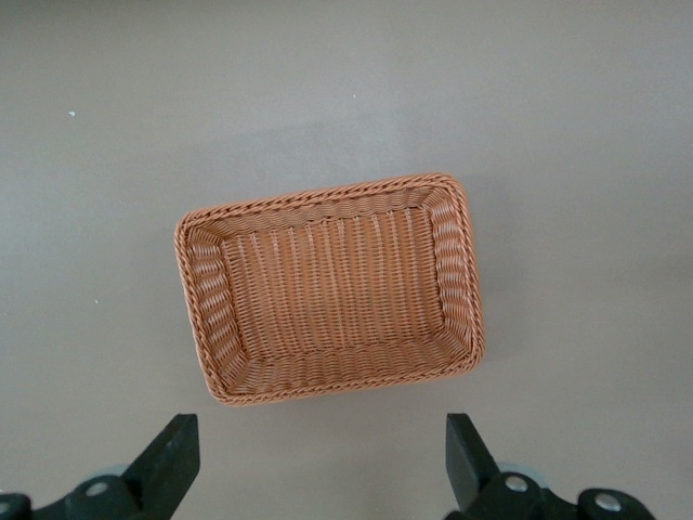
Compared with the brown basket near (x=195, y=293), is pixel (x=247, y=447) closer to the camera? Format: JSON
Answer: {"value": false}
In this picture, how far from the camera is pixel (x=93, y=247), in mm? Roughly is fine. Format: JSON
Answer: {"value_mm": 557}
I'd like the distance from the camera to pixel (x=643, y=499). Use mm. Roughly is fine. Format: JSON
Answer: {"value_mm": 595}
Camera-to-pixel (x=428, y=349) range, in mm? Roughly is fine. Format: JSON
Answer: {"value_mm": 540}
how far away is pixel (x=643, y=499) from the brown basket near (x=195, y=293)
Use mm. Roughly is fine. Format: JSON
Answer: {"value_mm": 682}
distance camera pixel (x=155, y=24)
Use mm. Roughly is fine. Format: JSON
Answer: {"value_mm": 520}
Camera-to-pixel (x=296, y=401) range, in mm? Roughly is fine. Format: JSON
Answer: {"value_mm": 578}
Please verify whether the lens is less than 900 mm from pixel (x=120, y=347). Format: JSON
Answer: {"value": true}
